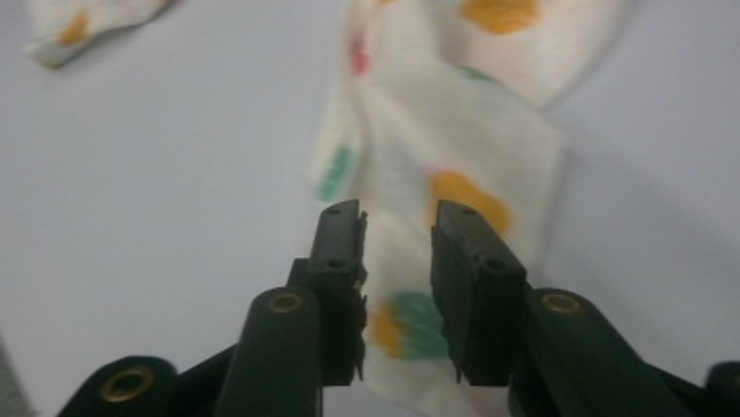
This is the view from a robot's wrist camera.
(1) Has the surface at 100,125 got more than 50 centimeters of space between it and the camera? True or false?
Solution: False
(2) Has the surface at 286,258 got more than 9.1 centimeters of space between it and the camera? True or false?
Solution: True
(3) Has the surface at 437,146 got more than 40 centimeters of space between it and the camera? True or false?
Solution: False
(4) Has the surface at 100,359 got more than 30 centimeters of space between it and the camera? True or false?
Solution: False
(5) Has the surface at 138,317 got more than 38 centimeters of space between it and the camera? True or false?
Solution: False
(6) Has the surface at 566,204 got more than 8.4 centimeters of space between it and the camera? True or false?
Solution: True
